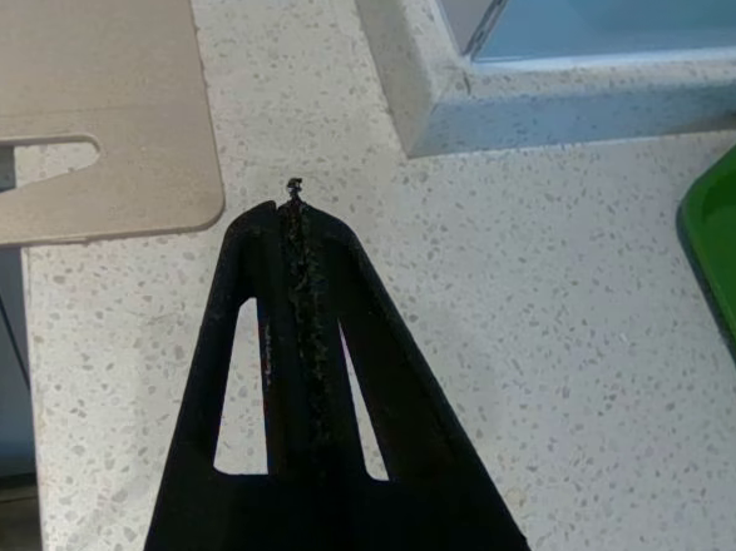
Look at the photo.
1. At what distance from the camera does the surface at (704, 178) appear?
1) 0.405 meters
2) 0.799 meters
1) 0.405 meters
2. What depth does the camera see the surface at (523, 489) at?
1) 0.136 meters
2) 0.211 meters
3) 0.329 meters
3) 0.329 meters
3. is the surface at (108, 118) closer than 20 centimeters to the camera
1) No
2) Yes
1) No
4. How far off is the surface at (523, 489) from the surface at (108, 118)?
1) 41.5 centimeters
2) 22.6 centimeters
2) 22.6 centimeters
